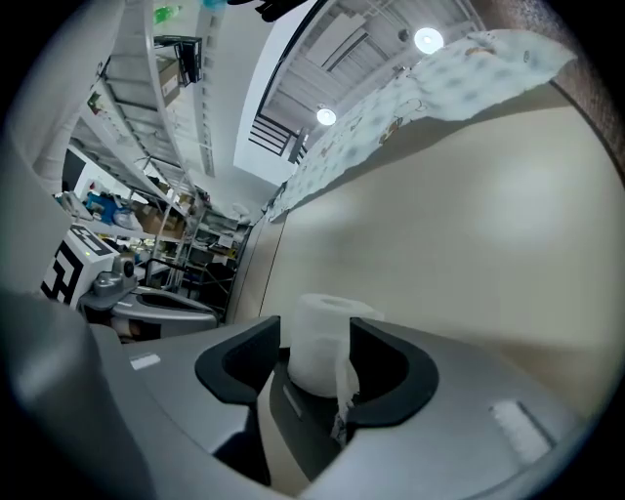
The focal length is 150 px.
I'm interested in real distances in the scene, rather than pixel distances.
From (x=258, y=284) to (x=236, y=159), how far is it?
2.48 m

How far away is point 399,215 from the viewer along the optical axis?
20.3cm

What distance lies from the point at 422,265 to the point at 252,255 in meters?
1.43

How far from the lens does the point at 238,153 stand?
208.7 centimetres

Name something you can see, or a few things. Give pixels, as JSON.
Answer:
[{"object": "roll", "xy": [319, 358]}]

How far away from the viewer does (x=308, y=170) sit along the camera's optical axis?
0.64m

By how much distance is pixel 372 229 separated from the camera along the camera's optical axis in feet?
0.79

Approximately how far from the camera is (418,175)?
18.8 centimetres

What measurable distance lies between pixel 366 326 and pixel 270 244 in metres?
0.84

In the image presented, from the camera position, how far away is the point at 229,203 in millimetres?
2983

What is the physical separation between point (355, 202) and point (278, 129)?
363.9 centimetres

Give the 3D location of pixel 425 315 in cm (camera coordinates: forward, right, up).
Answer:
(13.2, 12.6, -8.1)

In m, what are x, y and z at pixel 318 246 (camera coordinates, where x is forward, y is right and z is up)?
(0.374, 0.012, -0.005)

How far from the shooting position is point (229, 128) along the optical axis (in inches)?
57.68

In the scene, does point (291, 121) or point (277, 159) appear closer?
point (277, 159)

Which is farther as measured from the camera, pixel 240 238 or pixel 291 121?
pixel 291 121

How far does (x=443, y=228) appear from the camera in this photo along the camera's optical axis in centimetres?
14.3

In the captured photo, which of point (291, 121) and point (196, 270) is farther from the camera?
point (291, 121)
